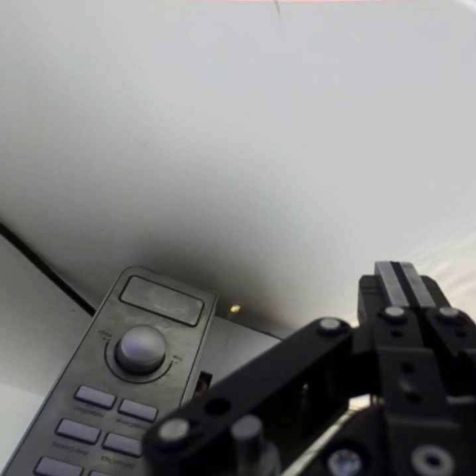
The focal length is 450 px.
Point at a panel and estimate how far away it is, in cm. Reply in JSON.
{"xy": [87, 369], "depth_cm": 29.0}
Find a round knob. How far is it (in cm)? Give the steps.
Position in the image: (141, 350)
Edges: (114, 351), (166, 351)
Size in the image = 166 - 114 = 52 px
True size ≈ 3.3 cm
Distance from the camera = focal length * true size / size in the image = 450 * 3.3 / 52 = 28.6 cm
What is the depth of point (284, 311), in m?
0.406
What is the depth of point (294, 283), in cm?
38.1
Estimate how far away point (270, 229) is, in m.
0.346
